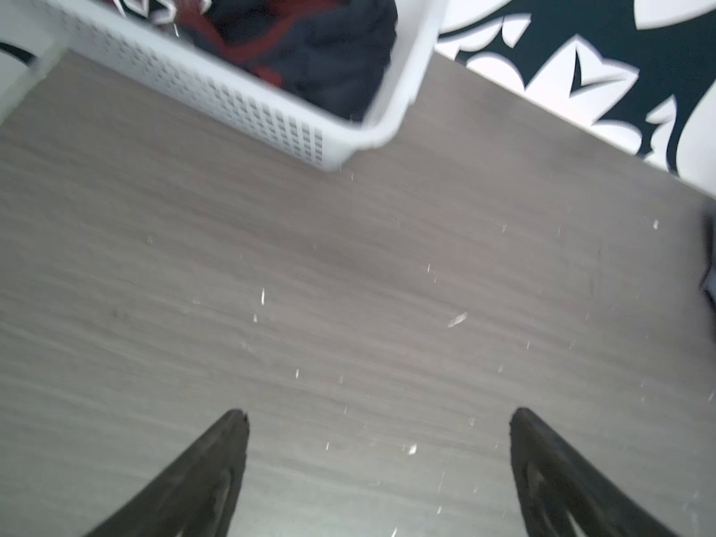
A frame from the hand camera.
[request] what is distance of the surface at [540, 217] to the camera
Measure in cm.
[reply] Along the camera's viewing axis, the surface at [540, 217] is 36.1 cm out.
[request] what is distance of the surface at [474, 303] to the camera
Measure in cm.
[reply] Along the camera's viewing axis, the surface at [474, 303] is 30.8 cm out.
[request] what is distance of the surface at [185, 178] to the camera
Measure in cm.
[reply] Along the camera's viewing axis, the surface at [185, 178] is 27.9 cm out.
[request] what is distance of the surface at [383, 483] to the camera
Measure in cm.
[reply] Along the camera's viewing axis, the surface at [383, 483] is 24.7 cm out.
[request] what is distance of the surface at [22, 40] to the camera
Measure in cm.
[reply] Along the camera's viewing axis, the surface at [22, 40] is 27.8 cm out.
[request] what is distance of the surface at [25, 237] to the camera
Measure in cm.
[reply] Along the camera's viewing axis, the surface at [25, 237] is 24.1 cm out.
